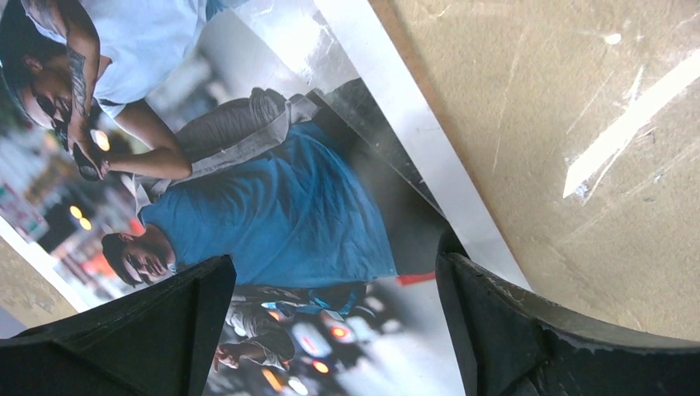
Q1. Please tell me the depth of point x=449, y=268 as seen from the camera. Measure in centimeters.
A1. About 14.1 cm from the camera.

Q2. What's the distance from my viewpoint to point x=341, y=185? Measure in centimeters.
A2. 15.3 cm, roughly.

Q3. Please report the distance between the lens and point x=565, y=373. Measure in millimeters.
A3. About 65 mm.

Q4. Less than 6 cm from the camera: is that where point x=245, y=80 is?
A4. no

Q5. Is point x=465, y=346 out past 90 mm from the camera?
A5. yes

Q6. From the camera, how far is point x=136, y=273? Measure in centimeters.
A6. It's about 22.5 cm away.

